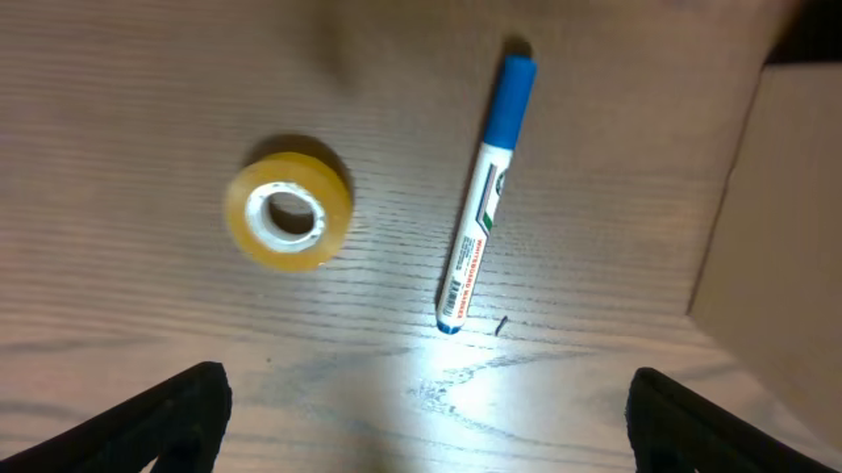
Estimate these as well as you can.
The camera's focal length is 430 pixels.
The lateral offset of the blue marker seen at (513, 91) from the gripper fingertips is 3.8 cm to the right.
The separation between the fingertips and the tape roll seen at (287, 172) measures 12.6 cm.
Projected onto the approach axis, the distance from the fingertips to the blue marker comes to 12.0 cm.
In the gripper's camera frame, the direction toward the blue marker is up.
